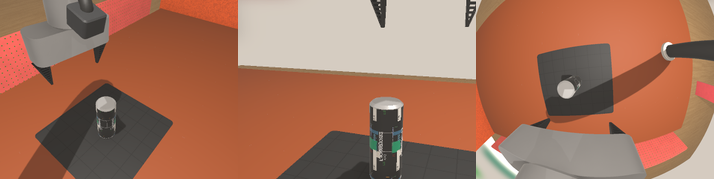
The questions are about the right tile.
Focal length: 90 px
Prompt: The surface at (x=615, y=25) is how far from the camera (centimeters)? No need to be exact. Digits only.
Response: 32

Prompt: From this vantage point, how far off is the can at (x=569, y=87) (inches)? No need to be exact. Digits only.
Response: 10

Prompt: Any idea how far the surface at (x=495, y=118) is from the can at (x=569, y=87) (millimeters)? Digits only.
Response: 889

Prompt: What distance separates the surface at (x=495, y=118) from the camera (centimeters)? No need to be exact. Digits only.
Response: 48

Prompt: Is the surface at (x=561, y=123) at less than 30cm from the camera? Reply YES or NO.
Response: NO

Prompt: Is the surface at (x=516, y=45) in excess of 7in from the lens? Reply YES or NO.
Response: YES

